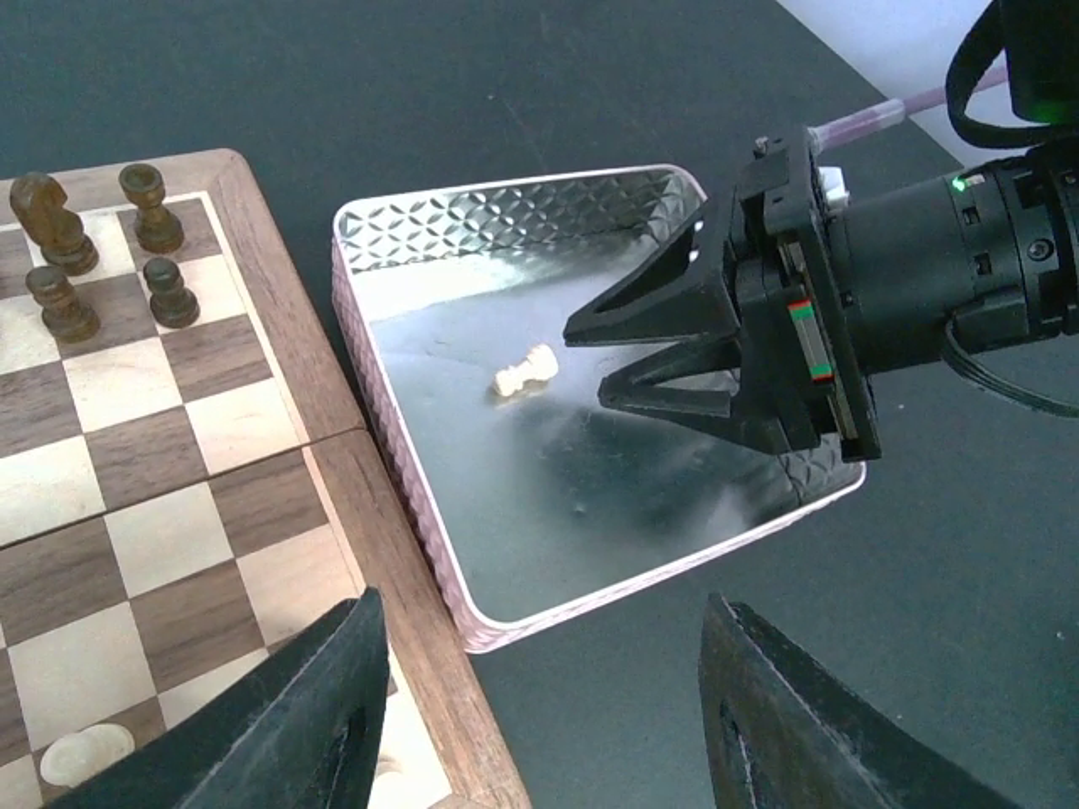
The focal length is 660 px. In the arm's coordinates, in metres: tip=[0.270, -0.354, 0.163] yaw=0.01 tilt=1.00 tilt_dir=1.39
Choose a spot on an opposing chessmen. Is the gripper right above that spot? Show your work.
Opposing chessmen: pixel (54, 228)
Spot straight below the gripper: (434, 715)
Error right in the image ≈ -0.143 m
Error up in the image ≈ 0.140 m
Image right, in the arm's axes = (cos(yaw), sin(yaw)) = (cos(0.01), sin(0.01)) = (1.000, 0.010)
Image up, in the arm's axes = (-sin(yaw), cos(yaw)) = (-0.010, 1.000)
Move = error right * image right + error up * image up = -0.143 * (1.000, 0.010) + 0.140 * (-0.010, 1.000) = (-0.144, 0.139) m
New position = tip + move = (0.270, -0.354) + (-0.144, 0.139) = (0.126, -0.215) m
Length of the move = sqrt((-0.144)^2 + 0.139^2) = 0.200 m
Lined up (within 0.02 m)? 0.200 >= 0.02, so no
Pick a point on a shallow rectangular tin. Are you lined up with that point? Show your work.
Shallow rectangular tin: pixel (557, 504)
Spot straight below the gripper: (434, 715)
Error right in the image ≈ 0.045 m
Error up in the image ≈ 0.082 m
Image right, in the arm's axes = (cos(yaw), sin(yaw)) = (cos(0.01), sin(0.01)) = (1.000, 0.010)
Image up, in the arm's axes = (-sin(yaw), cos(yaw)) = (-0.010, 1.000)
Move = error right * image right + error up * image up = 0.045 * (1.000, 0.010) + 0.082 * (-0.010, 1.000) = (0.044, 0.082) m
New position = tip + move = (0.270, -0.354) + (0.044, 0.082) = (0.314, -0.272) m
Length of the move = sqrt(0.044^2 + 0.082^2) = 0.093 m
Lined up (within 0.02 m)? 0.093 >= 0.02, so no
